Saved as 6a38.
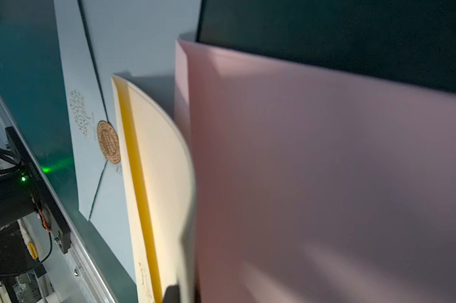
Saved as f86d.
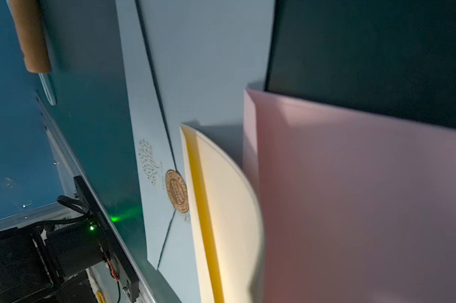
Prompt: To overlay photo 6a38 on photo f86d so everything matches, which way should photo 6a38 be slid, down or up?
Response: down

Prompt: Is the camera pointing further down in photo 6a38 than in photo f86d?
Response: yes

